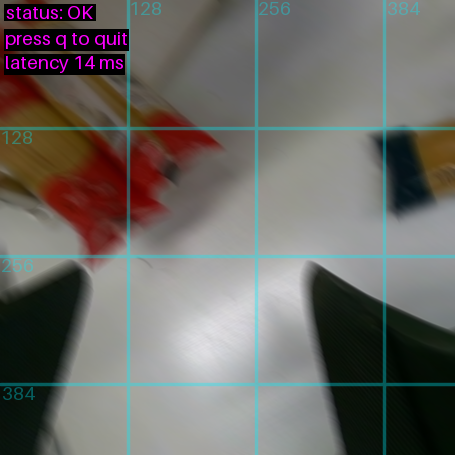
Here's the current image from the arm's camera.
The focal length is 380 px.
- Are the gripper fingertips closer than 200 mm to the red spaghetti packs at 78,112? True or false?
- false
